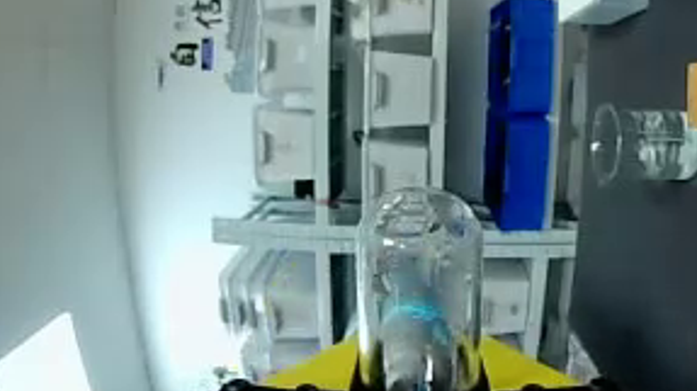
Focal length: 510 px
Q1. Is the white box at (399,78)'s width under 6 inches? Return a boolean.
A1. false

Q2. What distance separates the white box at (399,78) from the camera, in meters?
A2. approximately 1.738 meters

